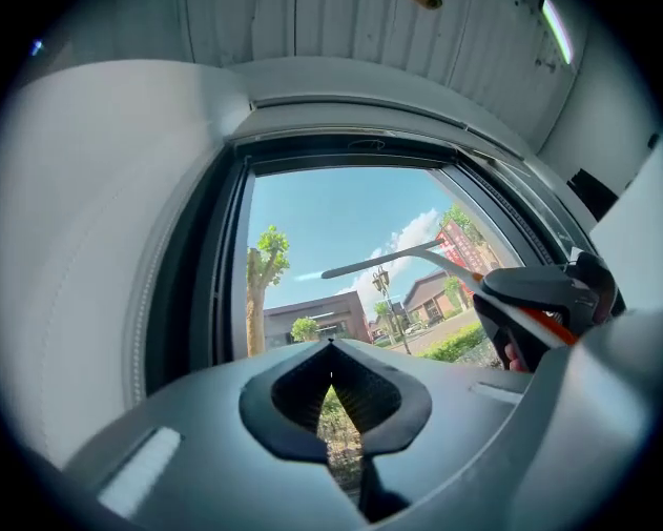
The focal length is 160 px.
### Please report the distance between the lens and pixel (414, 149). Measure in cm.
Around 42.9 cm.

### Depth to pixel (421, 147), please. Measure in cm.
I'd say 43.3 cm.

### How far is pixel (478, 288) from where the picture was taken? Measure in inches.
Depth: 4.2 in.

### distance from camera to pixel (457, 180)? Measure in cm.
It's 48.6 cm away.

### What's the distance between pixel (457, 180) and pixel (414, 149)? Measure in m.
It comes to 0.232 m.

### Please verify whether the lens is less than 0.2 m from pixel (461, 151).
No

